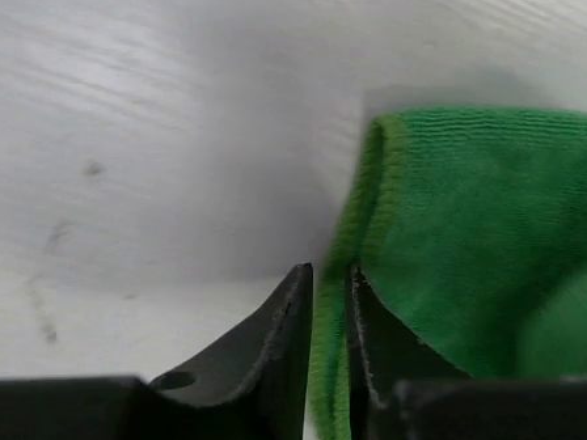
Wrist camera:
Estimate the left/right move needed to align the gripper with the green towel at (543, 242). -> right: 67 millimeters
Please tell me the depth of the green towel at (543, 242) as seen from the camera. -> approximately 162 millimeters
